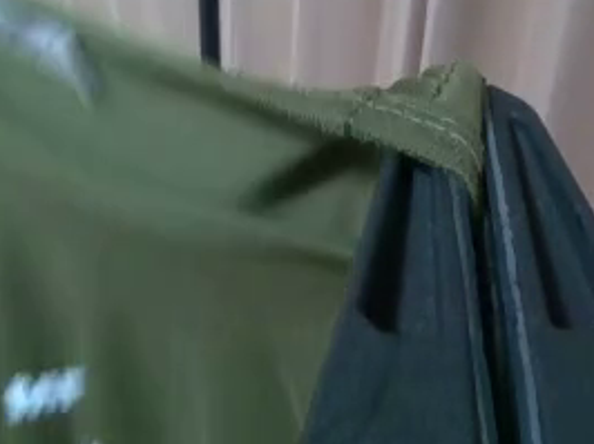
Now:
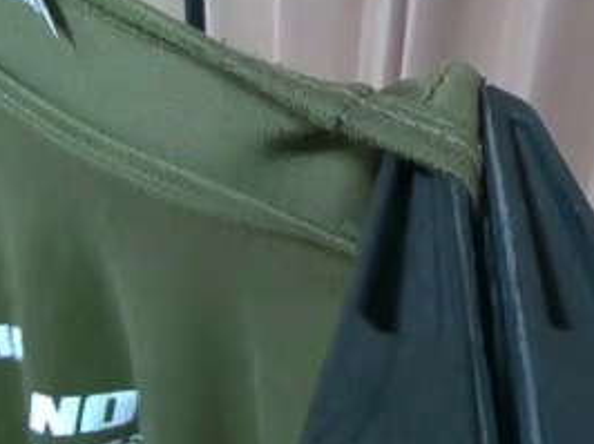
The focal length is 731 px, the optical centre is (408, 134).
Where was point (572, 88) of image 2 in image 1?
[593, 99]
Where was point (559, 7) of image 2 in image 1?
[581, 17]
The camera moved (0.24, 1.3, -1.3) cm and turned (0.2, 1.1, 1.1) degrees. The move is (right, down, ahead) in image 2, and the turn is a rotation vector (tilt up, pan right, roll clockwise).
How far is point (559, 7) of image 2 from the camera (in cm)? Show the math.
Same point in image 1: (581, 17)
Lens distortion: small
Corrected for the turn = (581, 17) rotated by (-0.2, -1.1, -1.1) degrees = (564, 17)
Parallax in y = 17 − 7 = 10 px
Pixels from centre = 17 − 134 = -117 px
Depth = (focal length × move down − pixels from centre × move ahead) / parallax = (731 × 1.3 − (-117) × (-1.3)) / 10 = (950.3 − 152.1) / 10 = 798.2 / 10 = 79.8 cm
